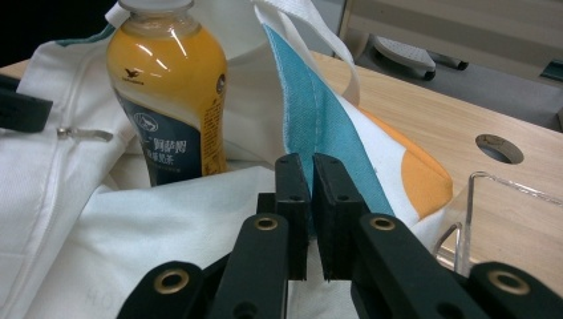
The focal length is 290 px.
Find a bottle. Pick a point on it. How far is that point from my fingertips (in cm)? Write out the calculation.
Where the fingertips would meet: pixel (303, 176), depth ≈ 11.2 cm
Bottle: pixel (166, 63), depth ≈ 13.1 cm
Forward = object depth − fingertip depth = 13.1 − 11.2 = 1.9 cm
Right of the fingertips ≈ -6.1 cm
Down from the fingertips ≈ -5.0 cm
Straight-line distance = √(forward² + right² + down²) = √(1.9² + (-6.1)² + (-5.0)²) = 8.1 cm
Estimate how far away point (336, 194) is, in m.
0.081
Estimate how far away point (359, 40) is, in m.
1.654
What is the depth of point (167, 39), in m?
0.131
